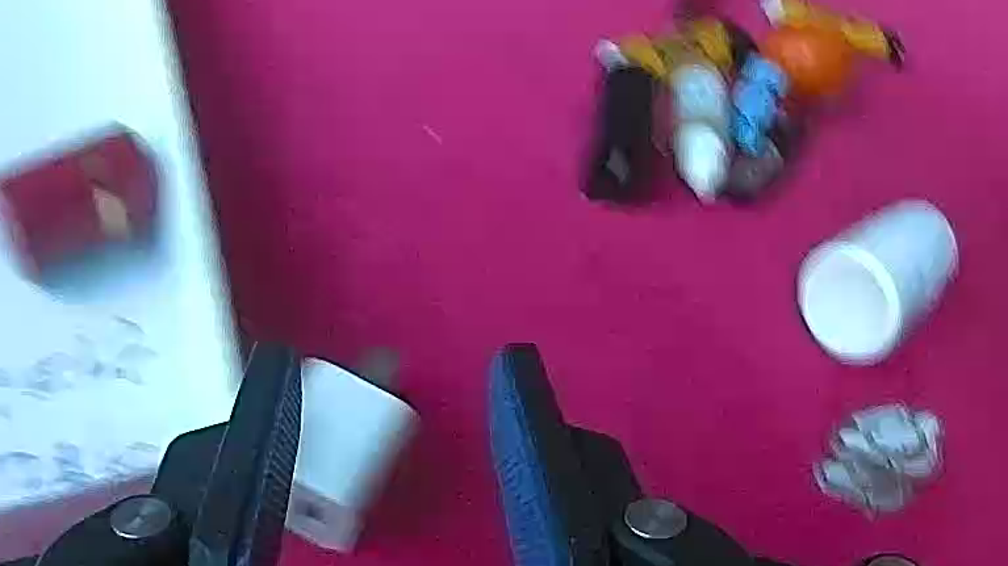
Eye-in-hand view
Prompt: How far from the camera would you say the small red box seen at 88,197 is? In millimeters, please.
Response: Close to 191mm.

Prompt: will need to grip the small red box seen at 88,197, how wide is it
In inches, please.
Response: Close to 1.0in.

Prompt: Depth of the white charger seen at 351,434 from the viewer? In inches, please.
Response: It's about 6.3in away.

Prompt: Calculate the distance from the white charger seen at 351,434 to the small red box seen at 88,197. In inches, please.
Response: The distance is about 3.4in.

